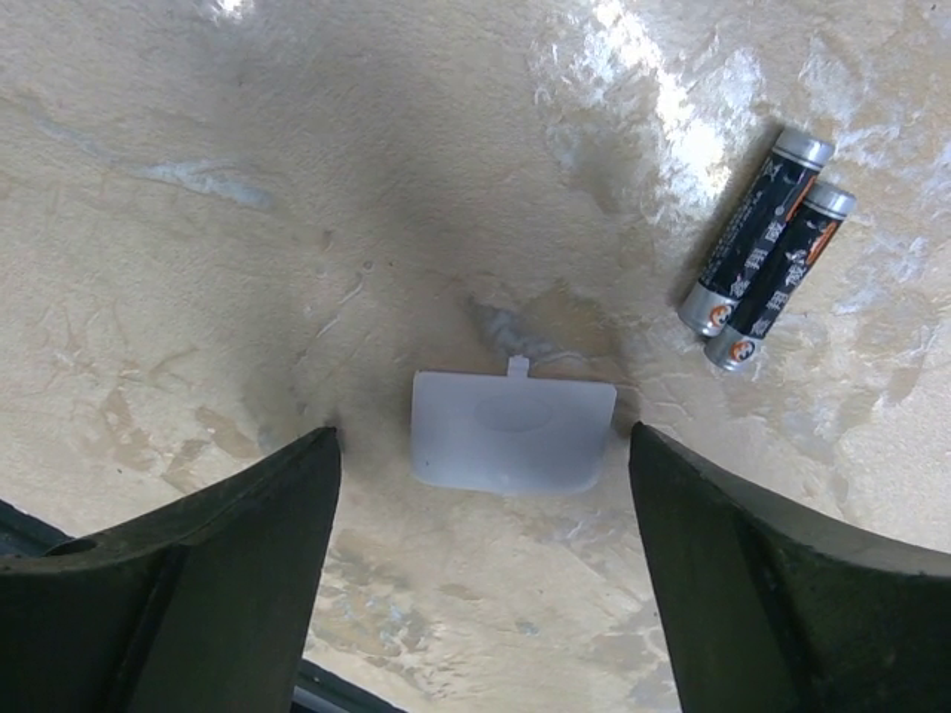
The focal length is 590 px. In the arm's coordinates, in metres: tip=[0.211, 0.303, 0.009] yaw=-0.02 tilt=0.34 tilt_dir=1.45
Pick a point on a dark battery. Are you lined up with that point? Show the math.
Dark battery: at (826, 204)
Where the gripper would land: (481, 433)
Error right in the picture: about 0.066 m
Error up in the picture: about 0.062 m
Picture right, in the arm's axes = (cos(yaw), sin(yaw)) = (cos(-0.02), sin(-0.02)) = (1.000, -0.020)
Picture up, in the arm's axes = (-sin(yaw), cos(yaw)) = (0.020, 1.000)
Move = error right * picture right + error up * picture up = 0.066 * (1.000, -0.020) + 0.062 * (0.020, 1.000) = (0.067, 0.061) m
New position = tip + move = (0.211, 0.303) + (0.067, 0.061) = (0.278, 0.364) m
Length of the move = sqrt(0.067^2 + 0.061^2) = 0.091 m
Lined up (within 0.02 m)? 0.091 >= 0.02, so no
